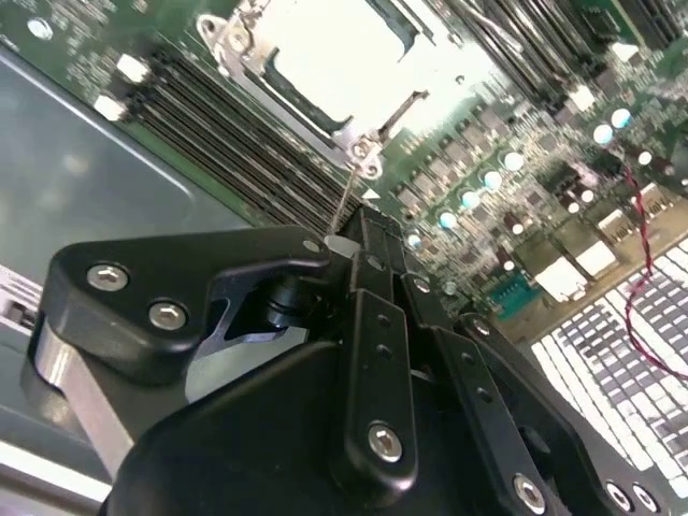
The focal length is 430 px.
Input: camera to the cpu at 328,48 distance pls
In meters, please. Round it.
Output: 0.18 m
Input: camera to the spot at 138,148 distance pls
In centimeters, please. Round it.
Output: 20 cm
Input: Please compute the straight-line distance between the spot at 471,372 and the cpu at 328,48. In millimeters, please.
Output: 144 mm
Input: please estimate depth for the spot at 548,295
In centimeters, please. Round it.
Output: 23 cm
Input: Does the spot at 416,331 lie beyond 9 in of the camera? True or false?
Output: false
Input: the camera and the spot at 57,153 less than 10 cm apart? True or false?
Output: false
